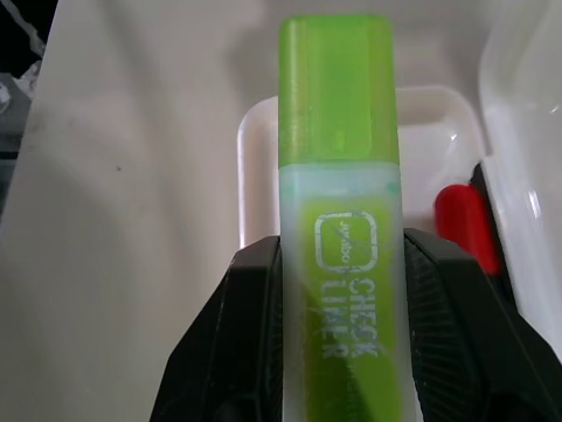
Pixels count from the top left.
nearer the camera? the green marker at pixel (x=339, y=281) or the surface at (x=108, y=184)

green marker at pixel (x=339, y=281)

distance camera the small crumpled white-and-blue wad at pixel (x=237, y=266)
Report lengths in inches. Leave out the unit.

not in this picture

